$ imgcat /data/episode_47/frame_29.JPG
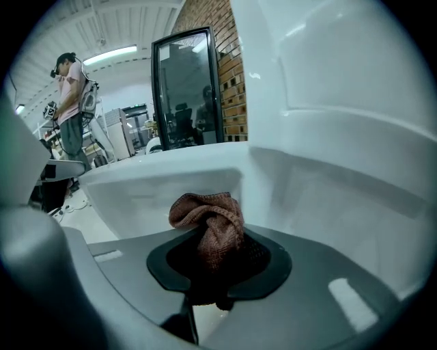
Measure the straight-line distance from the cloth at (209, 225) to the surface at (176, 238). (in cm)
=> Somewhere around 3.6 centimetres.
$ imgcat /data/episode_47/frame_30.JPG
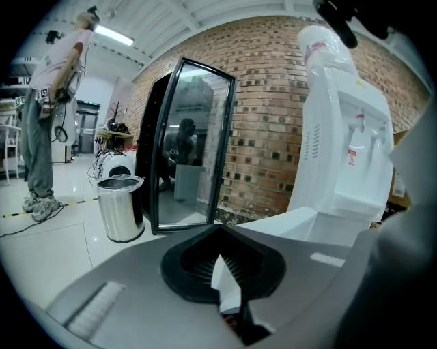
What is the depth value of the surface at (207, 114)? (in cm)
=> Somewhere near 51.7 centimetres.
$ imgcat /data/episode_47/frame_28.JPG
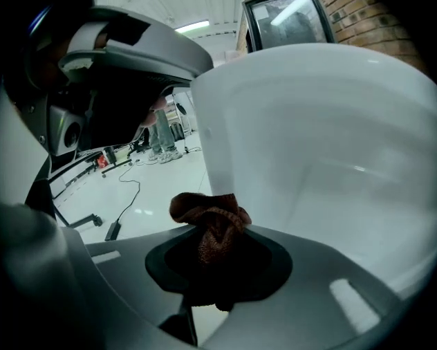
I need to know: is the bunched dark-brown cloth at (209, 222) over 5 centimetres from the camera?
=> yep
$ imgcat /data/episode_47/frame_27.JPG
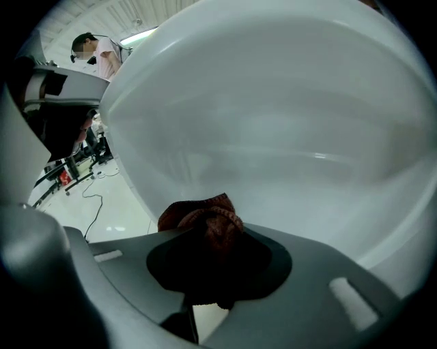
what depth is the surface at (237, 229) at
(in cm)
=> 7.9 centimetres, roughly.
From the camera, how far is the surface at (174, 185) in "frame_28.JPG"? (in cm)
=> About 69.6 centimetres from the camera.
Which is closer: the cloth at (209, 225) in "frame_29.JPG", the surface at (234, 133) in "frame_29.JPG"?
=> The cloth at (209, 225) in "frame_29.JPG" is closer to the camera.
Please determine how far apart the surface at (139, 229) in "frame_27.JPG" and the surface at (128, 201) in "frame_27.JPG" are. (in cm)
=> They're about 28.6 centimetres apart.
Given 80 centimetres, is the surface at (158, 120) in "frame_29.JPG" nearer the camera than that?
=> yep
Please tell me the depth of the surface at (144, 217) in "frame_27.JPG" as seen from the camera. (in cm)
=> It's roughly 40.4 centimetres from the lens.
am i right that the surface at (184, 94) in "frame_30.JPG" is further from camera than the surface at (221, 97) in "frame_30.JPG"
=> nope
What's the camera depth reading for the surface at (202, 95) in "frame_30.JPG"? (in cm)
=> I'd say 48.3 centimetres.
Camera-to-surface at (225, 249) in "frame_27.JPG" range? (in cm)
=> 7.7 centimetres or so.
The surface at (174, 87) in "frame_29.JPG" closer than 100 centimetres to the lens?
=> yep
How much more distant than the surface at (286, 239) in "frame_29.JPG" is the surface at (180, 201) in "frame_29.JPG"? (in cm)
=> 4.0 centimetres.
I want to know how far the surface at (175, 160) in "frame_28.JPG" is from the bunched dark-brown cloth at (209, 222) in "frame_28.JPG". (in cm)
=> approx 120.9 centimetres
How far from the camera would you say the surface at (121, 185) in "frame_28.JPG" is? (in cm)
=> The camera is 79.8 centimetres from the surface at (121, 185) in "frame_28.JPG".
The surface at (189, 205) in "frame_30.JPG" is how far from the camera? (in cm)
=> Roughly 57.3 centimetres from the viewpoint.
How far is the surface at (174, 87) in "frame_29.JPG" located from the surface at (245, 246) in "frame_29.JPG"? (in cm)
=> Just about 69.3 centimetres.
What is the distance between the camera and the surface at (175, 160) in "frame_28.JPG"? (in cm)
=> Depth: 115.7 centimetres.
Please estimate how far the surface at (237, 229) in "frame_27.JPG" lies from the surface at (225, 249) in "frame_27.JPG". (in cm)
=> About 2.2 centimetres, straight-line.
